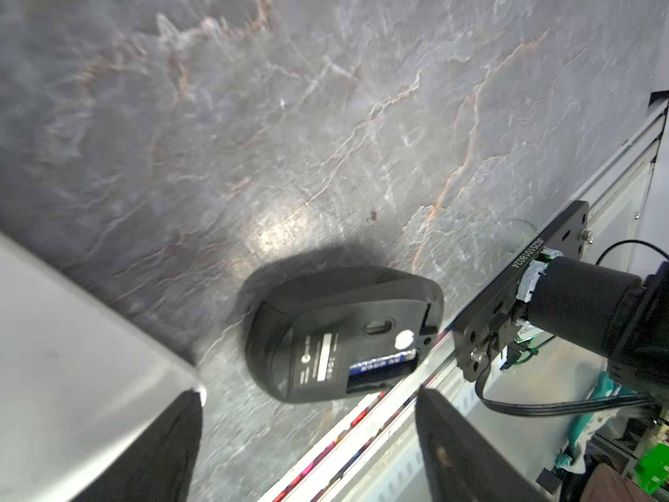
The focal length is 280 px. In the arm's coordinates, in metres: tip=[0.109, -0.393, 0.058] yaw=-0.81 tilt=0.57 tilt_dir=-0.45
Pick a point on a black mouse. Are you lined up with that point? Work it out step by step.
Black mouse: pixel (342, 335)
Spot straight below the gripper: (278, 372)
Offset right in the image ≈ 0.026 m
Offset up in the image ≈ 0.011 m
Image right, in the arm's axes = (cos(yaw), sin(yaw)) = (cos(-0.81), sin(-0.81)) = (0.689, -0.724)
Image up, in the arm's axes = (-sin(yaw), cos(yaw)) = (0.724, 0.689)
Move = offset right * image right + offset up * image up = 0.026 * (0.689, -0.724) + 0.011 * (0.724, 0.689) = (0.026, -0.011) m
New position = tip + move = (0.109, -0.393) + (0.026, -0.011) = (0.135, -0.404) m
Length of the move = sqrt(0.026^2 + (-0.011)^2) = 0.028 m
Lined up (within 0.02 m)? 0.028 >= 0.02, so no
